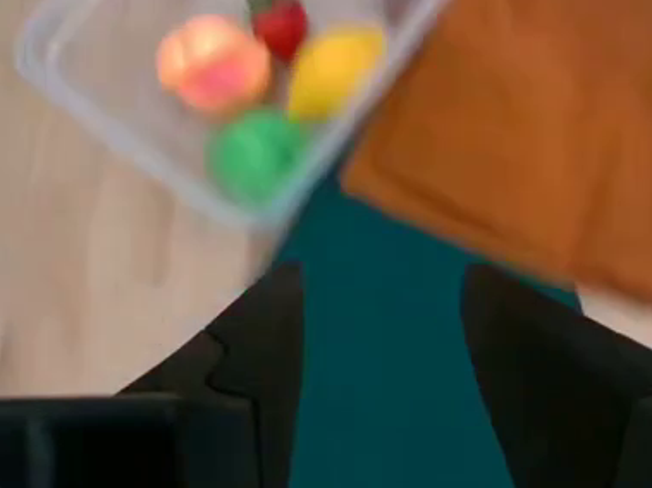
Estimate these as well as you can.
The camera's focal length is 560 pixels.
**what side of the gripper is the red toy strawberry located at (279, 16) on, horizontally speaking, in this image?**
left

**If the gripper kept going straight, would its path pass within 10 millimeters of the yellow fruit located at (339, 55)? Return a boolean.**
False

